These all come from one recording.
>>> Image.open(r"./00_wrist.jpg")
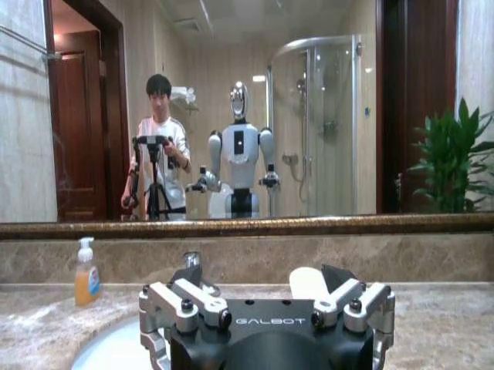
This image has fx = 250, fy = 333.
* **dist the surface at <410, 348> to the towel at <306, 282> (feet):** 0.8
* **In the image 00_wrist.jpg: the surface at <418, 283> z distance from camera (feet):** 2.7
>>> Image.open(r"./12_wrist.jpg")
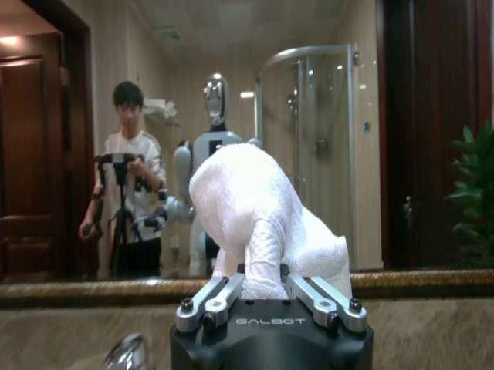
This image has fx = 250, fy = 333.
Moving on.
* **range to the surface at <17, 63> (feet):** 6.4
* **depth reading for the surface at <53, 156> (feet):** 6.4
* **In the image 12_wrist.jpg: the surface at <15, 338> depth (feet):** 1.9
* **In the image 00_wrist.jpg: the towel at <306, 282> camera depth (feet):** 2.3
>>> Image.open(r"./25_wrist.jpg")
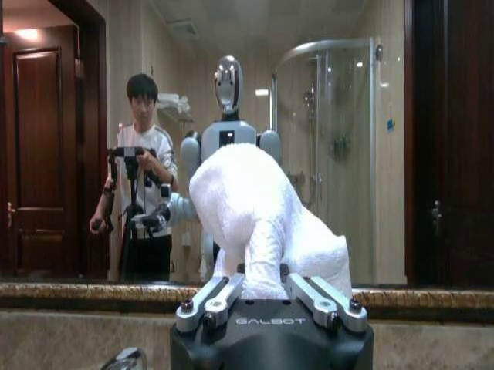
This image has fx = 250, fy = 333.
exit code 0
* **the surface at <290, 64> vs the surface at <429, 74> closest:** surface at <429, 74>
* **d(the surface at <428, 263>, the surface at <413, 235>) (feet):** 0.5
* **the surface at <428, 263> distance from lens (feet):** 4.9
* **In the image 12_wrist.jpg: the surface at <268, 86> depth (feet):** 9.2
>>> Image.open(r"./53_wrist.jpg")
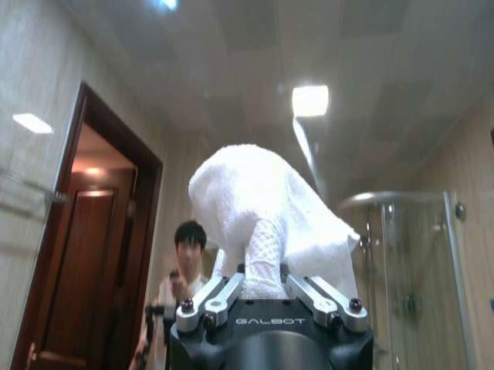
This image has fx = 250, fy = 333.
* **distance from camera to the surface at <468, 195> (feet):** 5.4
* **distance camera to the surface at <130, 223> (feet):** 6.2
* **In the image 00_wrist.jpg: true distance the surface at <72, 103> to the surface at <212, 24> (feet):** 5.1
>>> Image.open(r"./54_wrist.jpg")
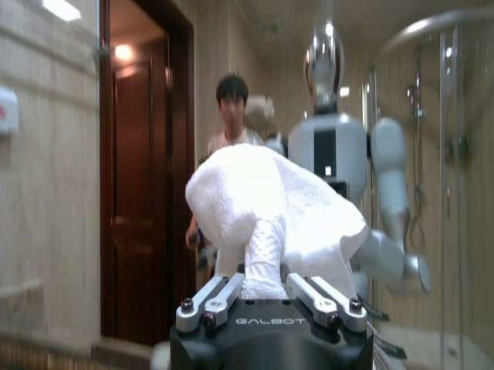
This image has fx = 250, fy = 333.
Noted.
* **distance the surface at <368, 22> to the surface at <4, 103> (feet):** 8.4
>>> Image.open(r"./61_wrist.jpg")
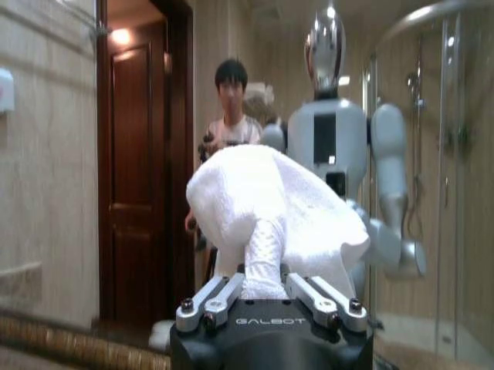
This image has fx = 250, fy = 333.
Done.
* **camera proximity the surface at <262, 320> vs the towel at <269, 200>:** surface at <262, 320>
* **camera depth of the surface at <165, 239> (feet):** 6.3
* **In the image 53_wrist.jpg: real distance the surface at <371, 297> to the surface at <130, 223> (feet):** 7.3
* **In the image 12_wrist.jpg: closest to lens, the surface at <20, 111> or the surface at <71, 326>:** surface at <71, 326>
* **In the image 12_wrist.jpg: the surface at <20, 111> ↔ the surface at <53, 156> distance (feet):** 1.2
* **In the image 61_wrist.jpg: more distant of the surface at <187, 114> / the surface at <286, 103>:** surface at <286, 103>
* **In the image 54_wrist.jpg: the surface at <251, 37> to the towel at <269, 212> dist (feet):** 8.1
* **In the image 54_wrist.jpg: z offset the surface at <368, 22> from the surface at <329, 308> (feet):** 7.1
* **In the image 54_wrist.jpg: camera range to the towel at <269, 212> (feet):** 0.6
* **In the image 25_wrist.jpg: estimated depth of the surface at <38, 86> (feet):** 6.5
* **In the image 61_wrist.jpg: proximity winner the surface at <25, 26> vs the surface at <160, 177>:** surface at <25, 26>
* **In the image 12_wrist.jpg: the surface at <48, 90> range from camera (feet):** 6.4
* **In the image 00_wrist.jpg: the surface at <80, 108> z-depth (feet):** 7.5
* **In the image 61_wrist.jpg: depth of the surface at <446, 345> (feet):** 6.5
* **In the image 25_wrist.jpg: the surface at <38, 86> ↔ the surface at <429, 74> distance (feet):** 9.1
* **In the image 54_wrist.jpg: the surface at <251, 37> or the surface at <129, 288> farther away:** surface at <251, 37>
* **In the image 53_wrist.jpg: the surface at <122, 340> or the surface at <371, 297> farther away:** surface at <371, 297>
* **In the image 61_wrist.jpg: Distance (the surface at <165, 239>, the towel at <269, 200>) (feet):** 6.1
